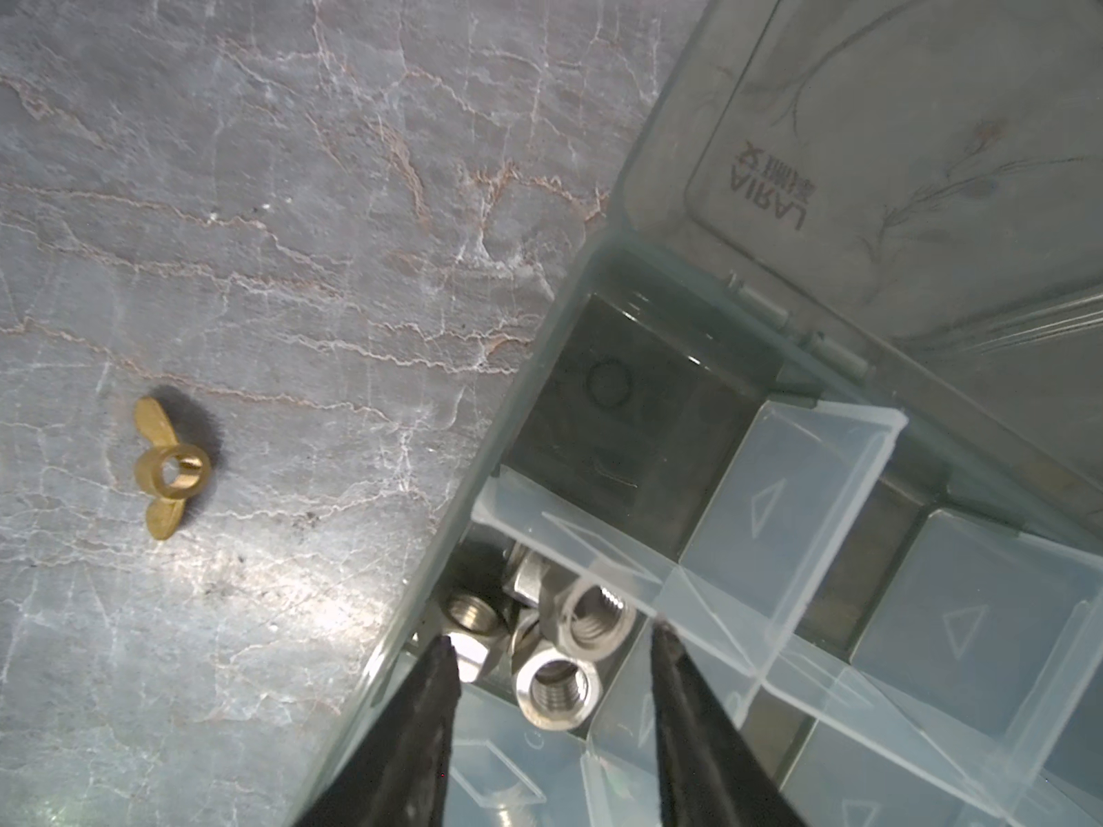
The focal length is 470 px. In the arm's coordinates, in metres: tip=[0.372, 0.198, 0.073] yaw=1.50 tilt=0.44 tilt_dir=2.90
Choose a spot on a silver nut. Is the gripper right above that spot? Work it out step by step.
Silver nut: at (586, 618)
Where the gripper would land: (550, 596)
Error right in the image ≈ 0.011 m
Error up in the image ≈ -0.008 m
Image right, in the arm's axes = (cos(yaw), sin(yaw)) = (cos(1.50), sin(1.50)) = (0.071, 0.997)
Image up, in the arm's axes = (-sin(yaw), cos(yaw)) = (-0.997, 0.071)
Move = error right · image right + error up · image up = 0.011 · (0.071, 0.997) + (-0.008) · (-0.997, 0.071) = (0.009, 0.010) m
New position = tip + move = (0.372, 0.198) + (0.009, 0.010) = (0.381, 0.208) m
Length of the move = √(0.009² + 0.010²) = 0.013 m
Lined up (within 0.02 m)? 0.013 < 0.02, so yes
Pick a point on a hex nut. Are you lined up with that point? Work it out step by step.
Hex nut: at (471, 621)
Where the gripper would land: (550, 596)
Error right in the image ≈ -0.022 m
Error up in the image ≈ -0.012 m
Image right, in the arm's axes = (cos(yaw), sin(yaw)) = (cos(1.50), sin(1.50)) = (0.071, 0.997)
Image up, in the arm's axes = (-sin(yaw), cos(yaw)) = (-0.997, 0.071)
Move = error right · image right + error up · image up = -0.022 · (0.071, 0.997) + (-0.012) · (-0.997, 0.071) = (0.010, -0.023) m
New position = tip + move = (0.372, 0.198) + (0.010, -0.023) = (0.382, 0.175) m
Length of the move = √(0.010² + (-0.023)²) = 0.025 m
Lined up (within 0.02 m)? 0.025 ≥ 0.02, so no
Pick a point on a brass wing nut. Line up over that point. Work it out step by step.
Brass wing nut: at (172, 469)
Where the gripper would land: (550, 596)
Error right in the image ≈ -0.112 m
Error up in the image ≈ 0.030 m
Image right, in the arm's axes = (cos(yaw), sin(yaw)) = (cos(1.50), sin(1.50)) = (0.071, 0.997)
Image up, in the arm's axes = (-sin(yaw), cos(yaw)) = (-0.997, 0.071)
Move = error right · image right + error up · image up = -0.112 · (0.071, 0.997) + 0.030 · (-0.997, 0.071) = (-0.038, -0.110) m
New position = tip + move = (0.372, 0.198) + (-0.038, -0.110) = (0.334, 0.088) m
Length of the move = √((-0.038)² + (-0.110)²) = 0.116 m
Lined up before the move (within 0.02 m)? 0.116 ≥ 0.02, so no
